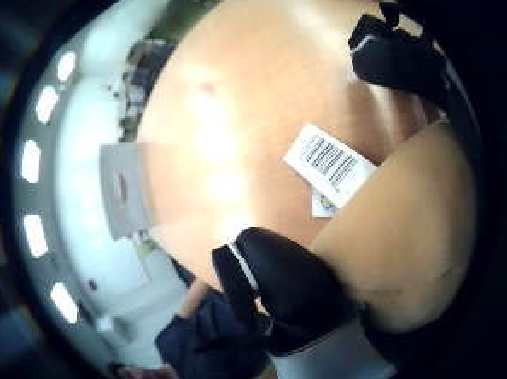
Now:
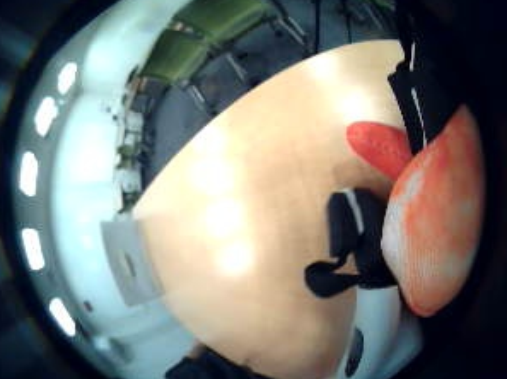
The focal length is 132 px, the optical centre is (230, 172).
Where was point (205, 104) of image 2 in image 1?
hidden
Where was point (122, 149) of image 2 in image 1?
[124, 122]
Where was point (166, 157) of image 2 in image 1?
hidden
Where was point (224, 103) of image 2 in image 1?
hidden
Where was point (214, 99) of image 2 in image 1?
hidden
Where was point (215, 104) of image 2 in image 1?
hidden
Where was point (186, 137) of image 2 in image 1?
hidden
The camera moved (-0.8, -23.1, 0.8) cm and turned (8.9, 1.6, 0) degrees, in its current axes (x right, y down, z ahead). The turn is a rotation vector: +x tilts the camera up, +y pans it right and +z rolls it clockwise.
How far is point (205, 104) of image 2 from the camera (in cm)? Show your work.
Match in image 1: hidden, so can't triangulate
Depth ≈ 122.4 cm
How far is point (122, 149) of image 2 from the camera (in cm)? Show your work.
Match in image 1: (124, 122)
Lens distortion: too large to triangulate
Depth ≈ 208.1 cm
